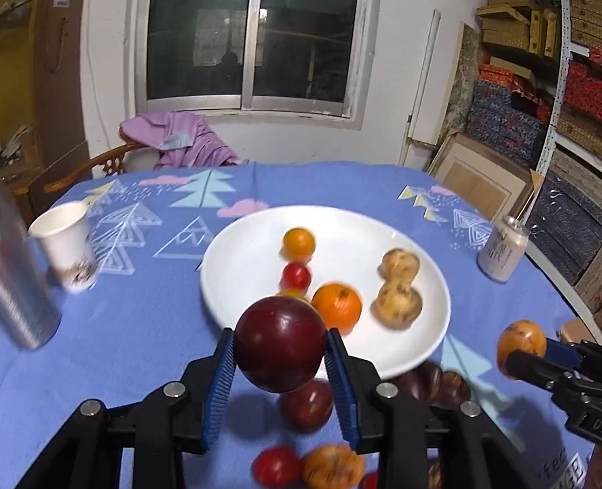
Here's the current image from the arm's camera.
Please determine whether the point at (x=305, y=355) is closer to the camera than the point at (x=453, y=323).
Yep
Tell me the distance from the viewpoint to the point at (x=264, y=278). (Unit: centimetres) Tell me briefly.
It's 30 cm away.
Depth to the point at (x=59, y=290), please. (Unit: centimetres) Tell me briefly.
Roughly 24 cm.
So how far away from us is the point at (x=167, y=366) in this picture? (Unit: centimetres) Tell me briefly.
20 cm.
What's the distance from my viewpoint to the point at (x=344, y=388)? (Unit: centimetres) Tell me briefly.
I'd say 8 cm.
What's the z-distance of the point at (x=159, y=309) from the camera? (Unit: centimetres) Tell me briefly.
About 25 cm.
